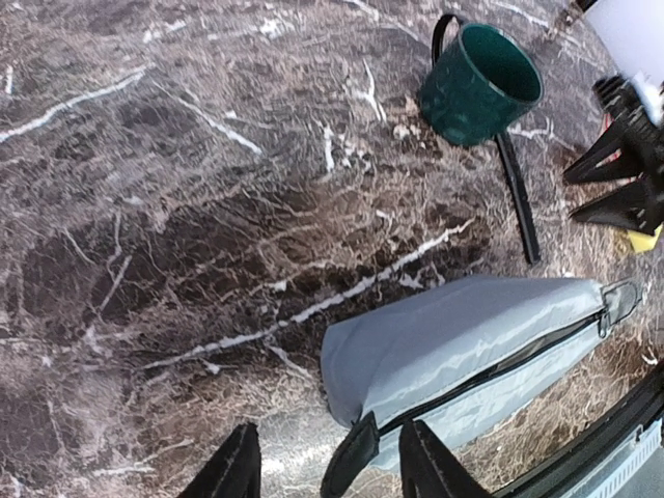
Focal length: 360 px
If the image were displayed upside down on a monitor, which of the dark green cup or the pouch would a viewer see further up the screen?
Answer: The pouch
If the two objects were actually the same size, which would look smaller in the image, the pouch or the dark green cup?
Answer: The dark green cup
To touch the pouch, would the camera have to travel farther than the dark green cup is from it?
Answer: No
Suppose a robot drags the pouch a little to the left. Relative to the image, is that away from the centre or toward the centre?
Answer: Toward the centre
